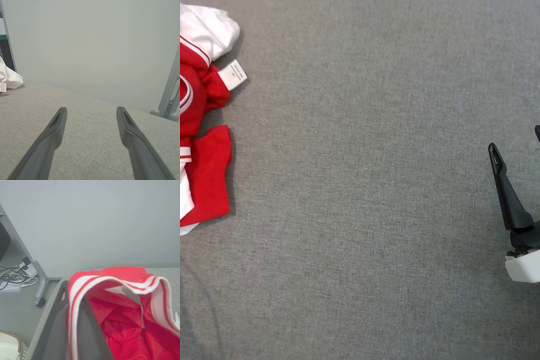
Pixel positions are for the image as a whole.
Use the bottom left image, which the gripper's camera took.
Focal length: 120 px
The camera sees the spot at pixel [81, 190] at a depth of 16.5 inches.
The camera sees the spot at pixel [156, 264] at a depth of 23.5 inches.
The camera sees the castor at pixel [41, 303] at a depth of 26.8 inches.
